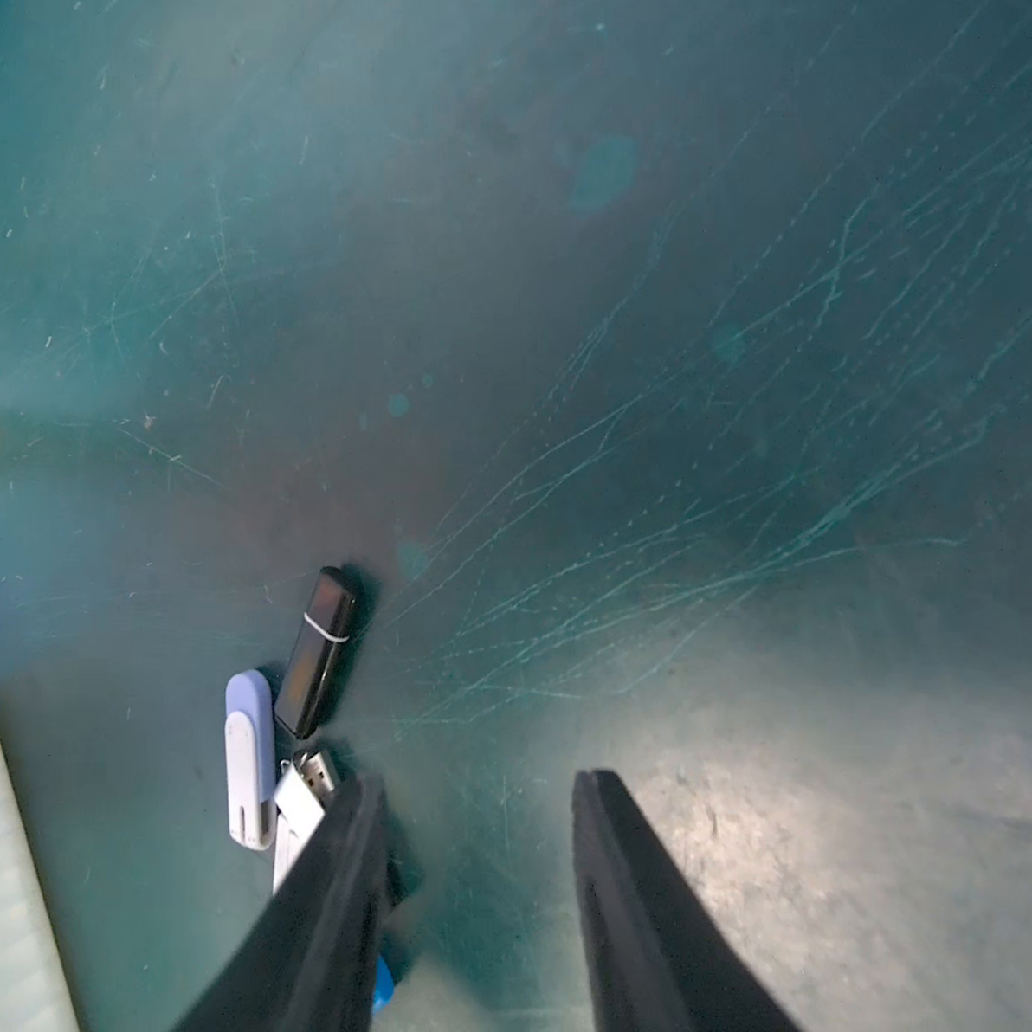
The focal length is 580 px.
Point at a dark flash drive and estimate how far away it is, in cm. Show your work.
Position in the image: (330, 611)
Edge pixels: (291, 733), (344, 573)
Span in the image = sqrt((344 - 291)^2 + (733 - 573)^2) = 169 px
True span: about 5.8 cm
Depth = focal length * true span / span in the image = 580 * 5.8 / 169 = 19.9 cm
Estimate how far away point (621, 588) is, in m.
0.15
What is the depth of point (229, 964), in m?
0.06
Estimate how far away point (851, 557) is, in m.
0.13
